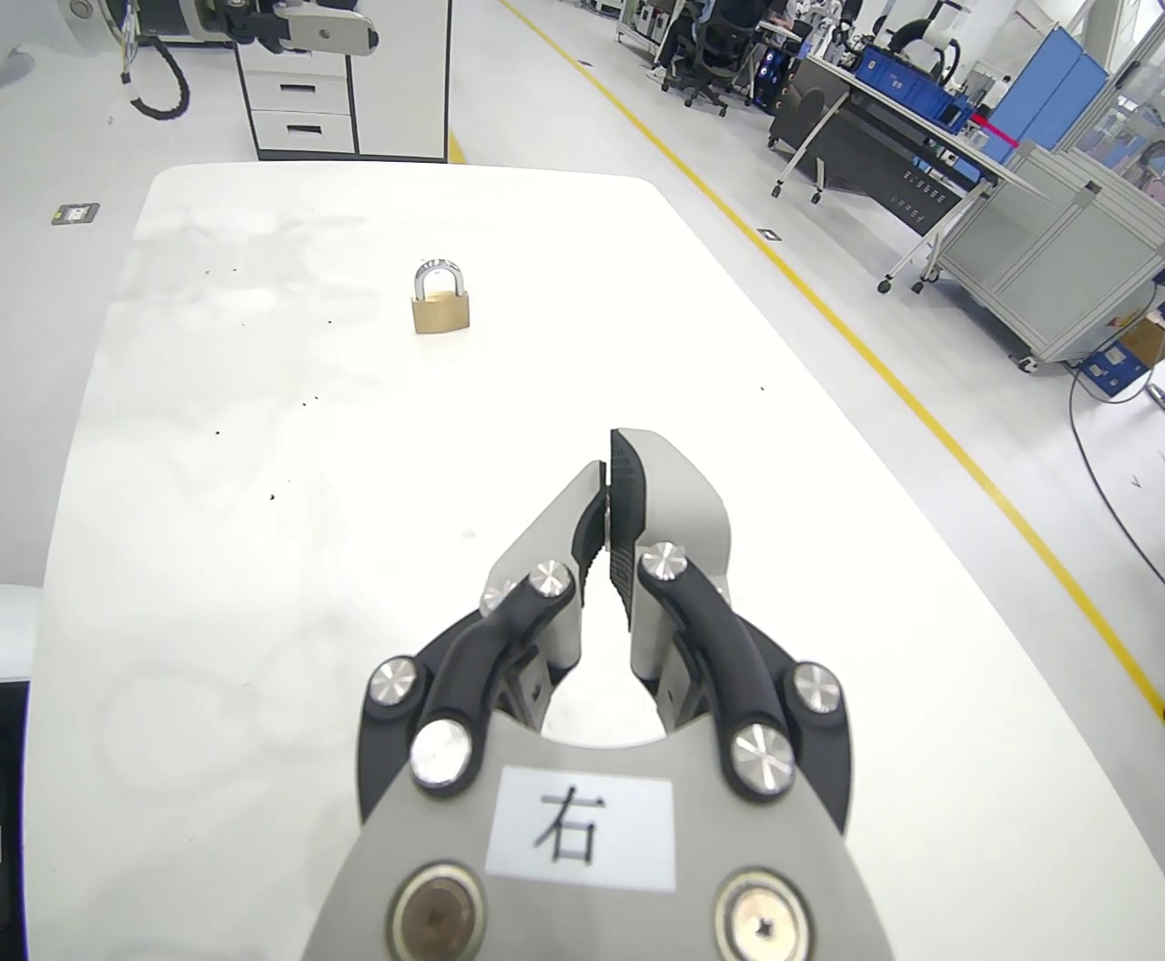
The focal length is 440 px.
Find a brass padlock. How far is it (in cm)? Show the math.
Location: (439, 311)
Edges: (414, 298), (465, 293)
Span in the image = √((465 − 414)² + (298 − 293)²) = 51 px
Physical span ≈ 4.1 cm
Distance = focal length × physical span ÷ span in the image = 440 × 4.1 ÷ 51 = 35.4 cm
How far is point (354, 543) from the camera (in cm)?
25.2
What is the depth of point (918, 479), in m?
1.475
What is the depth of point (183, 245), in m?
0.379
